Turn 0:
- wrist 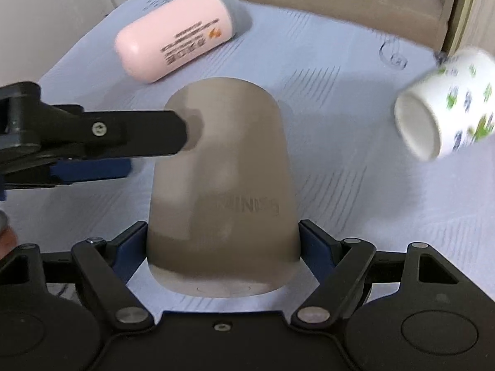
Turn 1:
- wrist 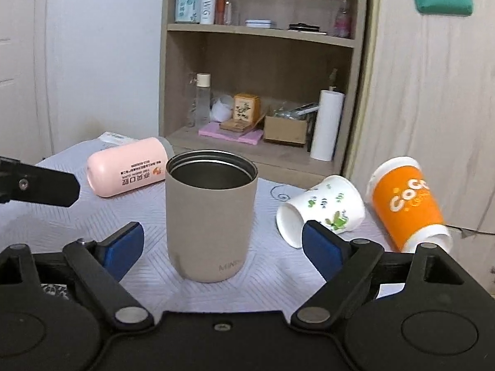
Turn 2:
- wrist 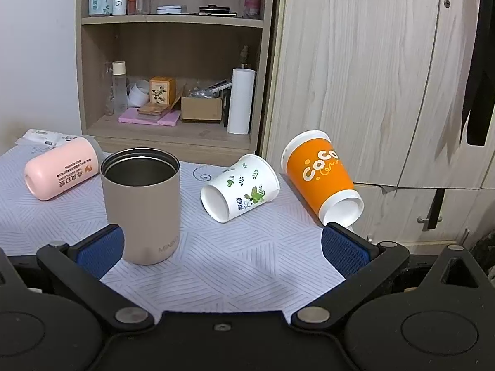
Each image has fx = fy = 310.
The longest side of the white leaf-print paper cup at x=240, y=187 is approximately 9.8 cm.
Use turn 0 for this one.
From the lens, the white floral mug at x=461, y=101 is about 14.8 cm away.
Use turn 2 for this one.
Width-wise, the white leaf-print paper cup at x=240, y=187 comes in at 5.8 cm.
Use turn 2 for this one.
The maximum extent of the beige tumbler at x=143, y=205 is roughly 12.0 cm.
